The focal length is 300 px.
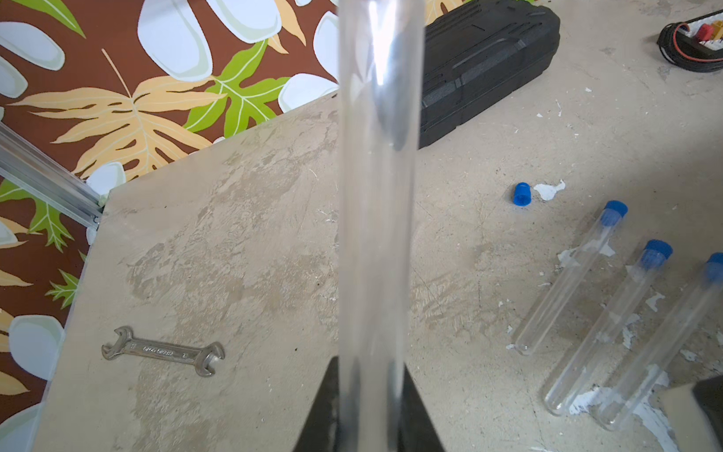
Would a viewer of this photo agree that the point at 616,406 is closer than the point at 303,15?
Yes

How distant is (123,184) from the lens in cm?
50.2

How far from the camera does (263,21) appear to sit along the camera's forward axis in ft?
1.34

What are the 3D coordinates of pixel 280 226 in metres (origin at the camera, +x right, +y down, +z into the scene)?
(-0.100, -0.001, 0.370)

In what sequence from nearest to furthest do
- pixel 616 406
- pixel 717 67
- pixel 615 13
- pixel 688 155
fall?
pixel 616 406, pixel 688 155, pixel 717 67, pixel 615 13

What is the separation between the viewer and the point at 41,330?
1.298ft

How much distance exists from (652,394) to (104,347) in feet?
1.62

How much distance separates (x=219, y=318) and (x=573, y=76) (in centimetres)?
51.4

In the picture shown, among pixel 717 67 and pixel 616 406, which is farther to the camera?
pixel 717 67

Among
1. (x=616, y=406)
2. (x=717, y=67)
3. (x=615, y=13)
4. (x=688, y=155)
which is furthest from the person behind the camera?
(x=615, y=13)

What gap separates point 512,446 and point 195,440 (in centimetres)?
25.4

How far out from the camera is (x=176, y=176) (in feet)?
1.56

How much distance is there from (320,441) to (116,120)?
21.92 inches

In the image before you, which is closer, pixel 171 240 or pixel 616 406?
pixel 616 406

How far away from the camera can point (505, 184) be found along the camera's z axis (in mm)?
321

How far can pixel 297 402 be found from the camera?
10.36 inches

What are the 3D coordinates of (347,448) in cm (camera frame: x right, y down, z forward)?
(-0.3, 4.4, 6.6)

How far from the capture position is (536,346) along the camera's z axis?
23.9 centimetres

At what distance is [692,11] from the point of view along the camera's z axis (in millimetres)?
386

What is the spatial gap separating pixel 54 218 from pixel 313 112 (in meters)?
0.42

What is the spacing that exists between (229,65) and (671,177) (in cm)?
55.3

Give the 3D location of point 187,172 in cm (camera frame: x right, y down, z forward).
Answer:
(-27.6, -8.1, 47.4)

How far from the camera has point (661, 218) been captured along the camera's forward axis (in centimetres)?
26.3
